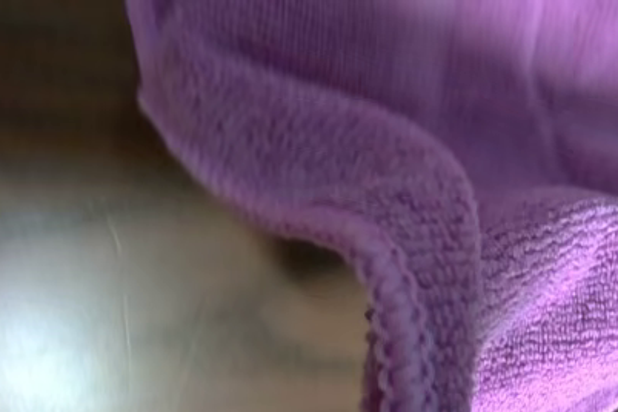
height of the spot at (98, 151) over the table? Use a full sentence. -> Relative to the table, the height of the spot at (98, 151) is 0.0 cm.
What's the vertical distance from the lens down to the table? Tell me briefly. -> The camera is 11.3 cm above the table.
